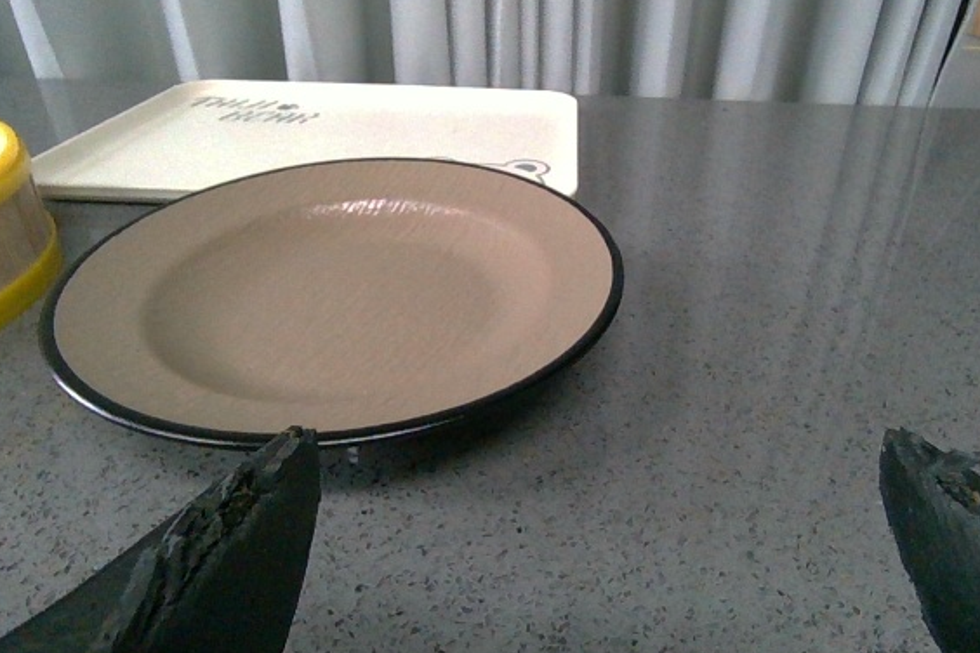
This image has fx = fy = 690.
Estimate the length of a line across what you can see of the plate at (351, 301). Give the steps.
Actual size: about 21.0 cm
Edge pixels: (41, 324), (620, 283)
Apparent size = sqrt((620 - 41)^2 + (324 - 283)^2) = 580 px
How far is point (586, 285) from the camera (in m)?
0.278
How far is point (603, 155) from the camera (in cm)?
55.2
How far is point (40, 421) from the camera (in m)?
0.271
